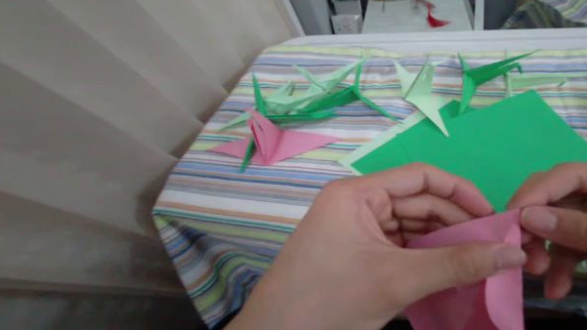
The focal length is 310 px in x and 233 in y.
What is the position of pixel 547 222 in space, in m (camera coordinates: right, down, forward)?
(0.105, 0.034, 0.111)

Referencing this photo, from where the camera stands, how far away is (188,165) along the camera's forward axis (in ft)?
1.134

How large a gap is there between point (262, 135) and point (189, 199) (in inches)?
3.89

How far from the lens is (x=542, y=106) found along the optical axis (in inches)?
8.92

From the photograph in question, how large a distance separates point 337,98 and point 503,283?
24.7cm

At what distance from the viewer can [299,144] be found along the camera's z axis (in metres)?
0.310

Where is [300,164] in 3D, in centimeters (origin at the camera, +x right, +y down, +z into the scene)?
(0.8, -0.2, 29.1)

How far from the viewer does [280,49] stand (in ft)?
1.404

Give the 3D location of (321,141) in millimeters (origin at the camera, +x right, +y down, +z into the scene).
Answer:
(28, -31, 301)

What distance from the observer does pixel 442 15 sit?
569mm

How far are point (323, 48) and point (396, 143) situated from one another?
9.10 inches

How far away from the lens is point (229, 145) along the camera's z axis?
342 mm

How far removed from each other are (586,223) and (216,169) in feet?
0.958

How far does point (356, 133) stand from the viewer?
11.48 inches

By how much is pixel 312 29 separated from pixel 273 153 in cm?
56.0

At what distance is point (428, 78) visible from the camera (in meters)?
0.262

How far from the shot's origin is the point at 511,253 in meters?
0.117
